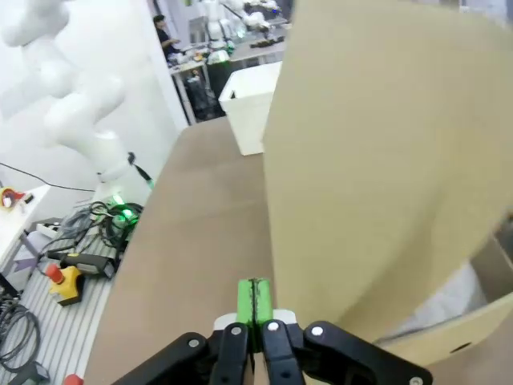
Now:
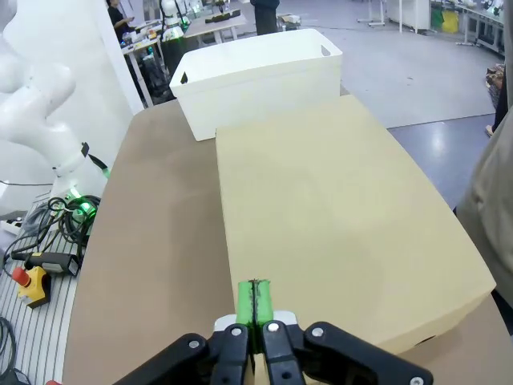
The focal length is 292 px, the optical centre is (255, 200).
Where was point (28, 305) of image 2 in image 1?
[58, 302]
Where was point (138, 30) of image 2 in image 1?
[183, 52]
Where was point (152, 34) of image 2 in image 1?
[198, 56]
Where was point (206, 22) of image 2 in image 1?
[251, 47]
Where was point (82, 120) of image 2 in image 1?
[127, 135]
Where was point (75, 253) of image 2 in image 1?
[113, 256]
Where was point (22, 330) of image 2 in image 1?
[49, 326]
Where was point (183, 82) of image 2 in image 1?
[232, 97]
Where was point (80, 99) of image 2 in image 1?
[126, 114]
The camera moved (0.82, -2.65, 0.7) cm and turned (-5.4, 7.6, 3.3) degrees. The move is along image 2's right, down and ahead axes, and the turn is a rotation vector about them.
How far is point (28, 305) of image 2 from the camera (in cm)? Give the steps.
In image 1: (58, 302)
Lens distortion: too large to triangulate
Estimated depth ≈ 53.8 cm
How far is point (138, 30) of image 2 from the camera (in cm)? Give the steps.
In image 1: (183, 52)
Lens distortion: too large to triangulate
Estimated depth ≈ 294.6 cm
